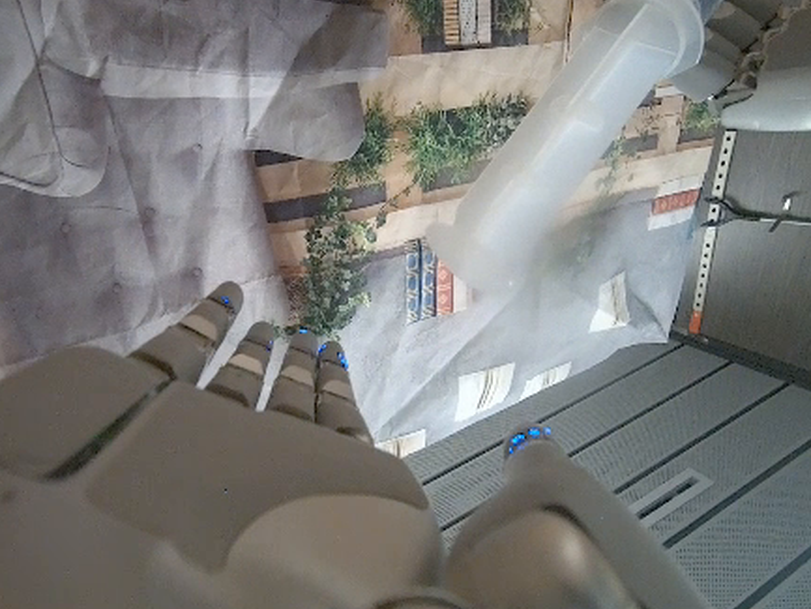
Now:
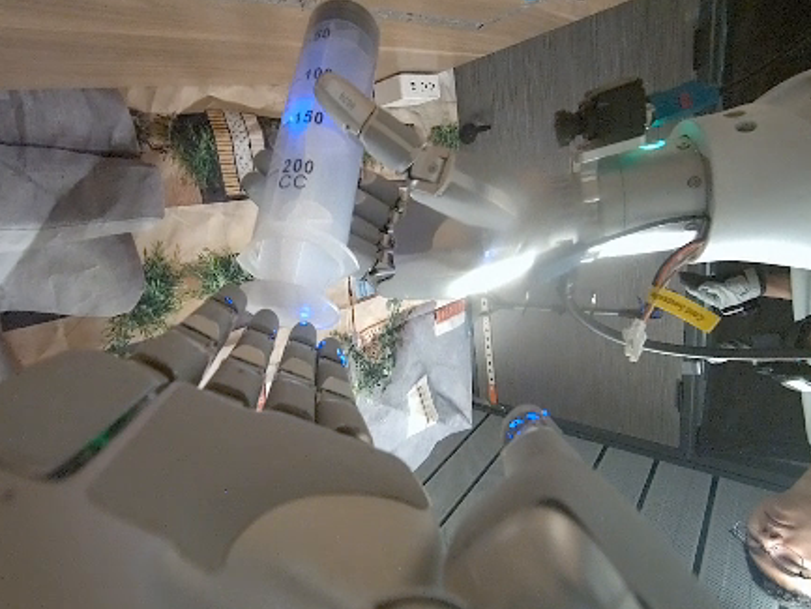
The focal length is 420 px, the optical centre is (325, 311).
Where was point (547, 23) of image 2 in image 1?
out of view
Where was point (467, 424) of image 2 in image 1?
[662, 337]
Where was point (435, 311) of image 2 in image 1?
[654, 201]
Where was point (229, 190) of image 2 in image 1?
[448, 39]
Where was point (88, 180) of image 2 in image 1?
[325, 29]
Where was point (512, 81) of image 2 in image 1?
out of view
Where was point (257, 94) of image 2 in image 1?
out of view
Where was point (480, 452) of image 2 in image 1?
[661, 381]
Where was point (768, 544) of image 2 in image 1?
out of view
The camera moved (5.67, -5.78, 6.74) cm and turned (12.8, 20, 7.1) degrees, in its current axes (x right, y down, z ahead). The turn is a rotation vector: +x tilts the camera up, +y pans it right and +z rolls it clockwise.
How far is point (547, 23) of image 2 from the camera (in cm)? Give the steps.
Same point in image 1: out of view, so can't triangulate
Depth ≈ 69.3 cm
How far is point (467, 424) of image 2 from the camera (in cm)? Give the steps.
Same point in image 1: (662, 337)
Lens distortion: small, but non-square pixels can throw off triangulation
Depth ≈ 122.0 cm
